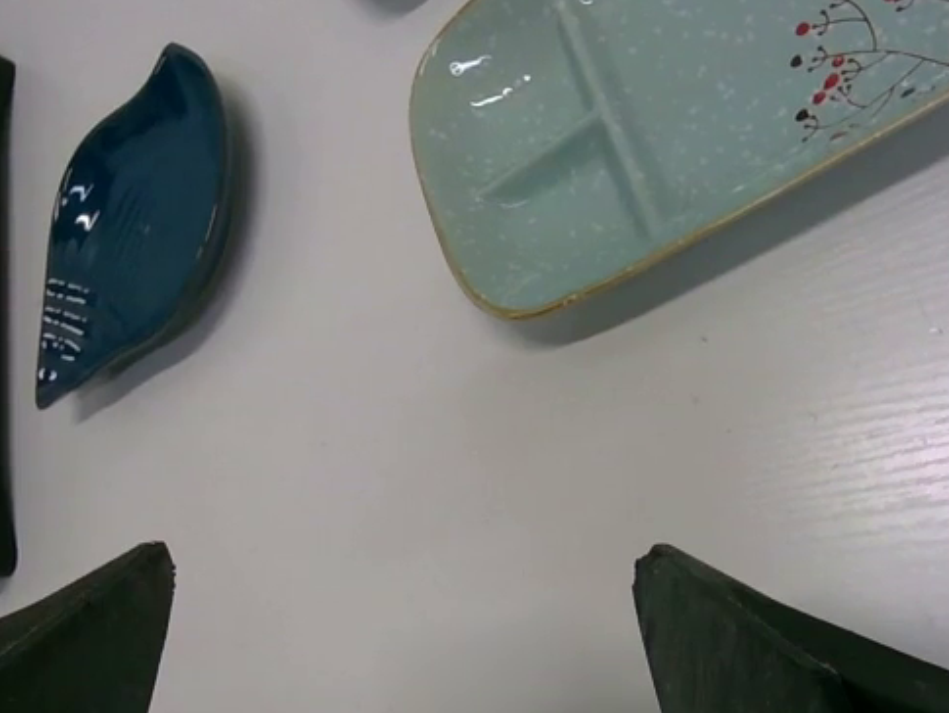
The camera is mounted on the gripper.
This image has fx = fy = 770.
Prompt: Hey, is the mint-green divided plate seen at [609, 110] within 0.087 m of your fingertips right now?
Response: No.

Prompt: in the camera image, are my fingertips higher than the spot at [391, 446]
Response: No.

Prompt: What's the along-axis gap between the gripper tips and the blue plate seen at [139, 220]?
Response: 0.304 m.

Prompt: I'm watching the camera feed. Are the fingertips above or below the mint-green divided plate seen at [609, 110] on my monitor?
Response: Below.

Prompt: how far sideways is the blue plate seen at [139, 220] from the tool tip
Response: Left 0.153 m.

